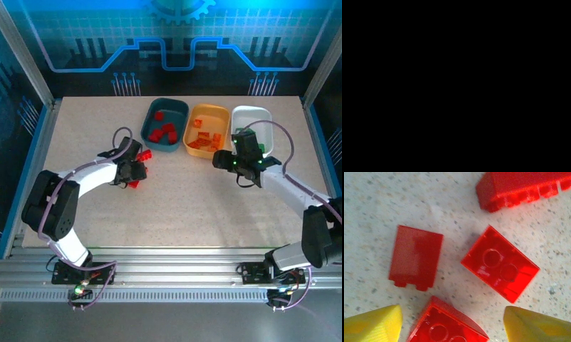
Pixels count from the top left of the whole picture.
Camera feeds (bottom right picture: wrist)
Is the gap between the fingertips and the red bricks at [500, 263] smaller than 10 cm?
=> Yes.
